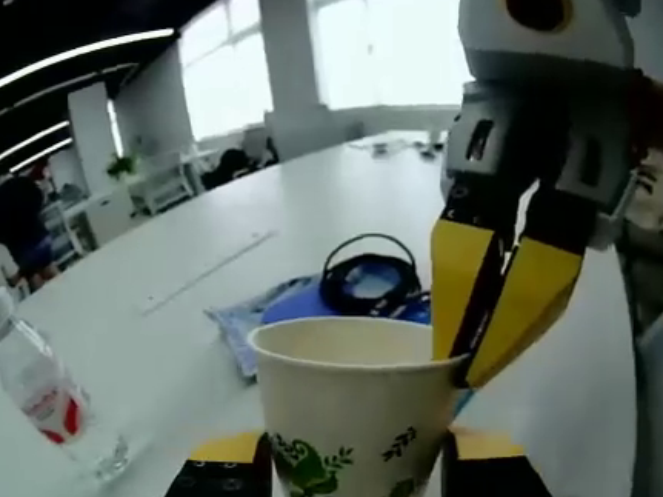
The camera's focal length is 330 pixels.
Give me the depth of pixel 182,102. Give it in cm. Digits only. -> 388.0
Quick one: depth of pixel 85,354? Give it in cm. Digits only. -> 34.5
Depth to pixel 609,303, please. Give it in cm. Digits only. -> 27.2
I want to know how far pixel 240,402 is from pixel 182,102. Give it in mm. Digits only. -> 4686
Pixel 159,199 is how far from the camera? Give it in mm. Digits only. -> 2895
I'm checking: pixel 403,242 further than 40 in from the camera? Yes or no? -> no
